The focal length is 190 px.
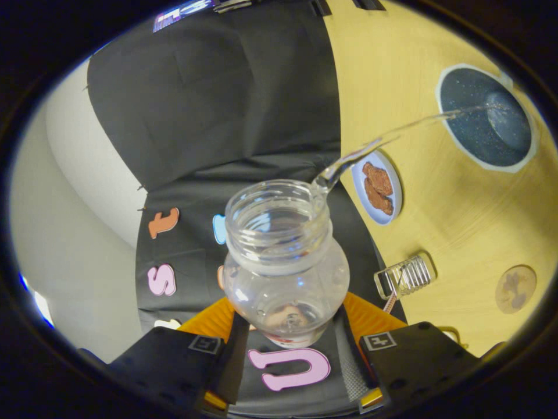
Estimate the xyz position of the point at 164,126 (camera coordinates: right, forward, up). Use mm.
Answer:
(-680, 871, 560)

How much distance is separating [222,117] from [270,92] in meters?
0.293

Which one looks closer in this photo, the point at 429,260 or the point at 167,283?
the point at 429,260

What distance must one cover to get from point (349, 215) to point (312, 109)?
619mm

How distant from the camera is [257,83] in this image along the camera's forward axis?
0.679m

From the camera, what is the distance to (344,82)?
368 millimetres

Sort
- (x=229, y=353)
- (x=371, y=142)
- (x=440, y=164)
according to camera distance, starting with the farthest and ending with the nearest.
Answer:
(x=371, y=142)
(x=440, y=164)
(x=229, y=353)

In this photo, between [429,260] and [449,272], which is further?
[429,260]

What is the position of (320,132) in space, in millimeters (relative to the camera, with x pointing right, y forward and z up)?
(217, 944, 479)

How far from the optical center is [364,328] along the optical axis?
76 mm

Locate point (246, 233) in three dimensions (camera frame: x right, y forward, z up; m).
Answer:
(-0.012, 0.071, -0.010)

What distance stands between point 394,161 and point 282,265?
36.8cm

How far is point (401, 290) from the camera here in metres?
0.246

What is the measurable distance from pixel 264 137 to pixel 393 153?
0.812 meters

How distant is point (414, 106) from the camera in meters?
0.196

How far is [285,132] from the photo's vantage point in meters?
0.957

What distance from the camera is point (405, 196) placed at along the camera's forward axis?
0.322 meters

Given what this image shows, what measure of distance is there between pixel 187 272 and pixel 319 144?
102.3cm

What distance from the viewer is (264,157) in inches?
41.33

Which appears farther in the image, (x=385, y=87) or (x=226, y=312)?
(x=385, y=87)

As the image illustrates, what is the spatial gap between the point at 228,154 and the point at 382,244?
1.004 meters

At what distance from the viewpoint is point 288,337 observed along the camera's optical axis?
0.094m

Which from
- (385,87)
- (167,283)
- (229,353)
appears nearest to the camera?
(229,353)
